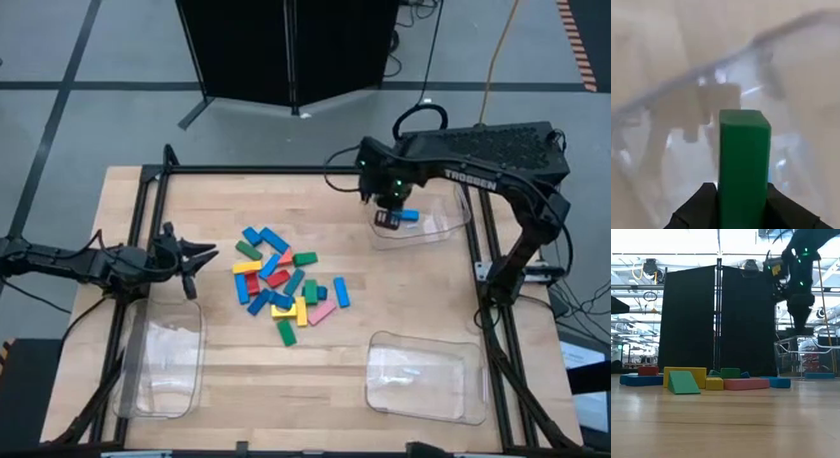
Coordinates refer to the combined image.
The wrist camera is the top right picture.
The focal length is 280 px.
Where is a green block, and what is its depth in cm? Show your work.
Location: (743, 162)
Opposite edges: (717, 204), (764, 205)
Apparent span = sqrt((764 - 717)**2 + (205 - 204)**2) = 47 px
Actual span ~ 1.4 cm
Depth = focal length * actual span / apparent span = 280 * 1.4 / 47 = 8.3 cm
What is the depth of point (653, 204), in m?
0.235
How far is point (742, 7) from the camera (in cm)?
20.3
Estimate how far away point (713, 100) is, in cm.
21.9
